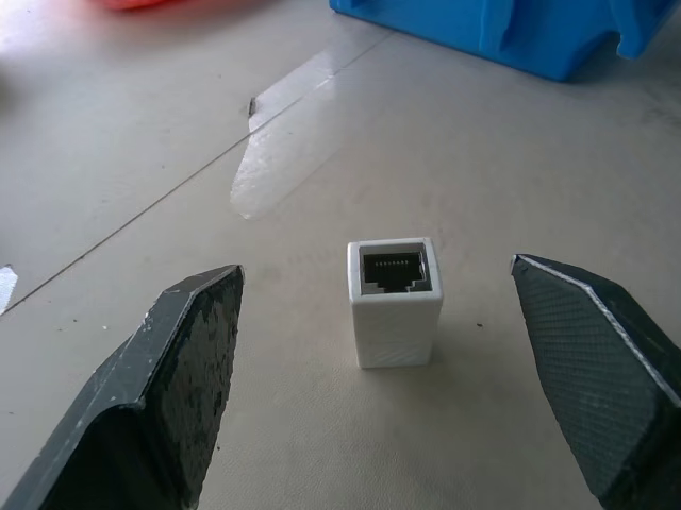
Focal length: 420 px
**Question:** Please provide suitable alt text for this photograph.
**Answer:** A small white item with a socket in its top stands on a pale surface between two dark gripper fingers.

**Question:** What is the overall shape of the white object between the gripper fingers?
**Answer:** It is a rectangular block that stands upright.

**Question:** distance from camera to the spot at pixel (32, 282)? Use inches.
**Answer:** 6.0

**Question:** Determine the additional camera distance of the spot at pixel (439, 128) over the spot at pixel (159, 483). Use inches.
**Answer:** 5.0

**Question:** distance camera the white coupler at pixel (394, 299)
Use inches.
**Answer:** 3.8

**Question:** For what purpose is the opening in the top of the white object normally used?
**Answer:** Plugging in a network cable

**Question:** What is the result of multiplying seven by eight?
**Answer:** Seven multiplied by eight equals fifty-six.

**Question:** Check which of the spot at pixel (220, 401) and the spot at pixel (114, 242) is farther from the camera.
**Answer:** spot at pixel (114, 242)

